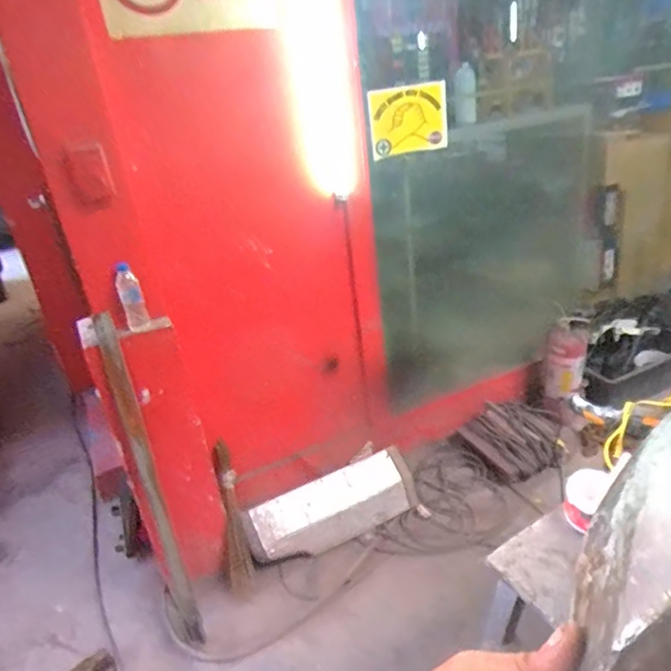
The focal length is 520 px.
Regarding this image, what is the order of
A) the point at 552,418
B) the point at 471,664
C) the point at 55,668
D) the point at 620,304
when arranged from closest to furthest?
the point at 471,664 → the point at 55,668 → the point at 552,418 → the point at 620,304

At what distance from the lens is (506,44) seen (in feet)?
7.164

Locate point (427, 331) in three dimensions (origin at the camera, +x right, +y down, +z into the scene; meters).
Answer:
(0.363, -0.015, 2.063)

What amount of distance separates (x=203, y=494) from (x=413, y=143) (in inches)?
52.65

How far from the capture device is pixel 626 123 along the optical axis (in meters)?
2.389

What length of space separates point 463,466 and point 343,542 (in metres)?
0.557

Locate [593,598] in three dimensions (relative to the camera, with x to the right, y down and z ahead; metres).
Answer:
(0.126, 0.128, 0.255)

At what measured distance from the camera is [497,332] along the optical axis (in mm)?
2122

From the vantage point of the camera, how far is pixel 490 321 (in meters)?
2.131

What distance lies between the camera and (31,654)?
5.493ft

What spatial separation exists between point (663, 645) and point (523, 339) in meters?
2.013

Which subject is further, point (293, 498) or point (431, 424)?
point (431, 424)

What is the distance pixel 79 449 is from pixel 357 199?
1.763 meters

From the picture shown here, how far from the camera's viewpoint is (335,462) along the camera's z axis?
6.316 feet

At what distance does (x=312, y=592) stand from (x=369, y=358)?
81.3cm

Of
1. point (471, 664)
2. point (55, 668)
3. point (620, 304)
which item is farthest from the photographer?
point (620, 304)

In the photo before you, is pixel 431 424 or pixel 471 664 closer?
pixel 471 664

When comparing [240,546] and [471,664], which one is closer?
[471,664]

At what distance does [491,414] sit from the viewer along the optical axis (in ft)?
6.717

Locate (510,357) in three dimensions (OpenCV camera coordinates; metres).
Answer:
(0.709, 0.088, 2.114)

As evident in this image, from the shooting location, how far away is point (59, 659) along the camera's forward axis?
1.645 meters

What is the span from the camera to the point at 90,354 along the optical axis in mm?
1420

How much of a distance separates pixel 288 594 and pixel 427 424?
0.796 m
